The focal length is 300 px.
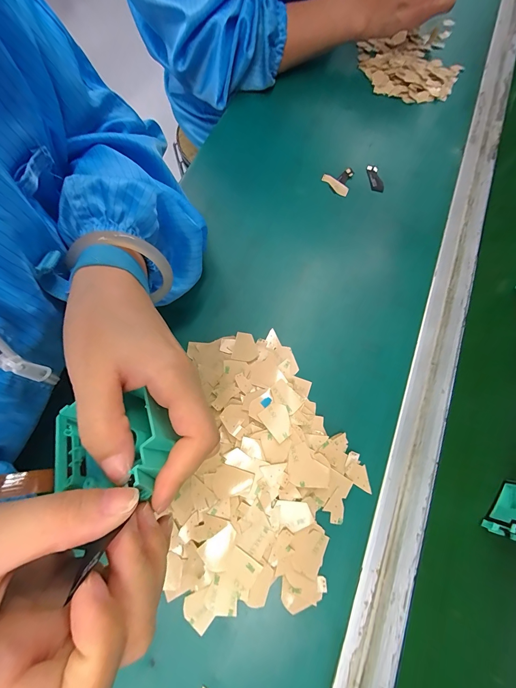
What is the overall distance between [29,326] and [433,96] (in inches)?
20.65

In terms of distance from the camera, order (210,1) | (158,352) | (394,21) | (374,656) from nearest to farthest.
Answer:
(158,352) < (374,656) < (210,1) < (394,21)

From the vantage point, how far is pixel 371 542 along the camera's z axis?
23.3 cm

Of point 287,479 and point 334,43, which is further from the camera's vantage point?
point 334,43

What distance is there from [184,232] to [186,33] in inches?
11.68

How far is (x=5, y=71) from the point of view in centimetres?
15.8

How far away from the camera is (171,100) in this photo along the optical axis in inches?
21.29

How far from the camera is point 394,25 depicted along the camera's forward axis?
390mm

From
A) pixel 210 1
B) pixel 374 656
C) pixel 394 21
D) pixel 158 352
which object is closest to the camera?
pixel 158 352

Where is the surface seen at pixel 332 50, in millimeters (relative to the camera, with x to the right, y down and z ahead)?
(107, -416, 419)

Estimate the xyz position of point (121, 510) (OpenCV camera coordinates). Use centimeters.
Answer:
(-5.4, 6.6, 12.4)

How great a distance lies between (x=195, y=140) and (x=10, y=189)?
523 millimetres

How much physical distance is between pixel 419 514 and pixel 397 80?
1.658 ft

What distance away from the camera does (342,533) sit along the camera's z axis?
0.234 meters

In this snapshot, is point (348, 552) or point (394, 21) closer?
point (348, 552)

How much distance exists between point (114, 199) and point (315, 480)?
24.7 cm

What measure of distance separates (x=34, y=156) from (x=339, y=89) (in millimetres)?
399

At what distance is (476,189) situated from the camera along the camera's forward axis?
33.5cm

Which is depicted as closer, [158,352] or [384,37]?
[158,352]

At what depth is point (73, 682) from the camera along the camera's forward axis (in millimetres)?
97

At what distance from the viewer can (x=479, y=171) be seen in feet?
1.131

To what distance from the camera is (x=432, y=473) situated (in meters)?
0.249

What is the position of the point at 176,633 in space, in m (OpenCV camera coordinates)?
(-0.056, 0.203, 0.218)
